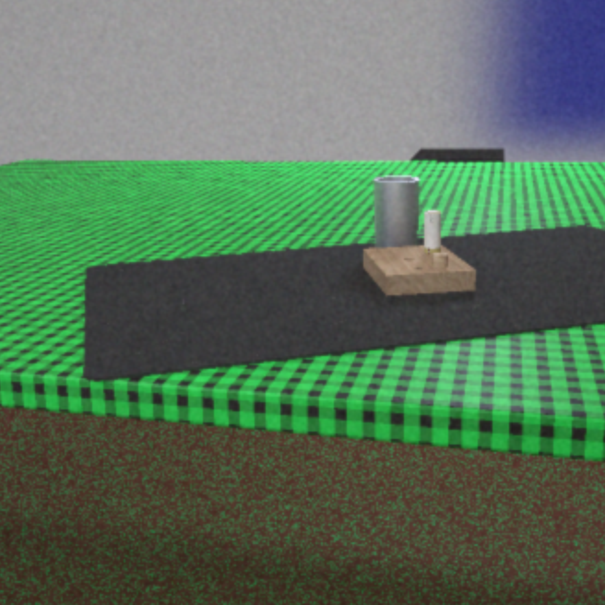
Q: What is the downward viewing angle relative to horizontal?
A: 17°.
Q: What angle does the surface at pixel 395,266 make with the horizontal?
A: 1°.
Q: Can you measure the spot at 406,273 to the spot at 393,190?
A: 5.9 inches.
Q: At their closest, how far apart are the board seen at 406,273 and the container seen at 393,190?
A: 1.4 inches.
